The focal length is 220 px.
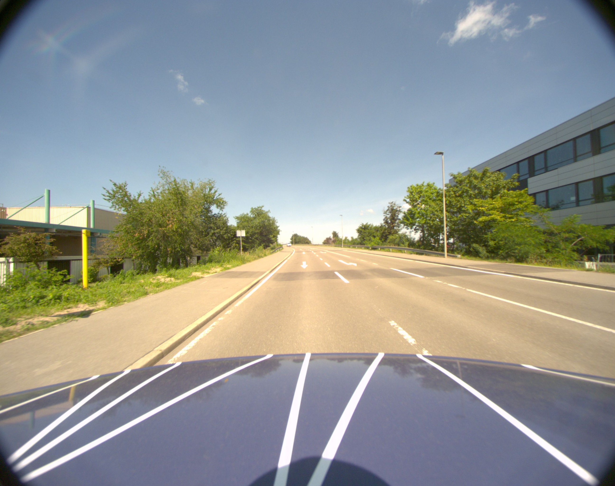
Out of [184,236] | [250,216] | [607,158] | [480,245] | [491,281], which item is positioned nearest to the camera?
[491,281]

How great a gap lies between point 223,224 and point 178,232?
16.2 ft

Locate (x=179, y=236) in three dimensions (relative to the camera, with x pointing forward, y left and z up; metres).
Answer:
(13.52, 8.12, 0.58)

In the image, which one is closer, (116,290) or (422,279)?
(116,290)

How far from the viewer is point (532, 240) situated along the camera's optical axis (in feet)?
37.8

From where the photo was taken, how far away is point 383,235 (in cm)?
3654

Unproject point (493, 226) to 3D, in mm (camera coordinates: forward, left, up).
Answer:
(14771, -12644, 1305)

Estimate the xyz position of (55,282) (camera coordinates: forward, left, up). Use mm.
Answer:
(7679, 8987, -1310)

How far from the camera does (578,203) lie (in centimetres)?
2073

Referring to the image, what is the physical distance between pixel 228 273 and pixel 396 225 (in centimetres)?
2856

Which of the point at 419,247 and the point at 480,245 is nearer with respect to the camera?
the point at 480,245

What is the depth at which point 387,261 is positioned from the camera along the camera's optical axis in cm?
1776

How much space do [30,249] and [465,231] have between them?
3165 cm

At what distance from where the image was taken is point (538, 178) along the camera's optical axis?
23.9 metres

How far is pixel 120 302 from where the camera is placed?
5.80 m

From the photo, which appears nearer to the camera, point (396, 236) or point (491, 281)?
point (491, 281)

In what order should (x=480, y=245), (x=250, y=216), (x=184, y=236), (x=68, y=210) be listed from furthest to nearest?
1. (x=250, y=216)
2. (x=68, y=210)
3. (x=480, y=245)
4. (x=184, y=236)

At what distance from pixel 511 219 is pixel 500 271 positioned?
6999 mm

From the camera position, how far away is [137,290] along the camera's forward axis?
735cm

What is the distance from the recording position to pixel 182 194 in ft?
41.0

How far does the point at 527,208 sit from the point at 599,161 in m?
13.1

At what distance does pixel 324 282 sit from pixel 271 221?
34987mm

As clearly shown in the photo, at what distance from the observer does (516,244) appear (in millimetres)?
11974
